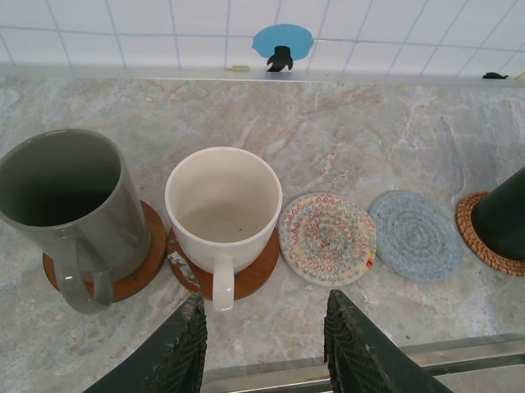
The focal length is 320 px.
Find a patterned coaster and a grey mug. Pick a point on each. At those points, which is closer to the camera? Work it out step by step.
Patterned coaster: pixel (326, 235), depth ≈ 33.8 cm
Grey mug: pixel (68, 194), depth ≈ 26.4 cm
Comparison: 26.4 < 33.8
Answer: grey mug
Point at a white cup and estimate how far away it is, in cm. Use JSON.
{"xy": [223, 196], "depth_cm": 28.5}
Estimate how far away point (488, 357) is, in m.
0.286
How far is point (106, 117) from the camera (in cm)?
39.8
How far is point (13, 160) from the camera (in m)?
0.211
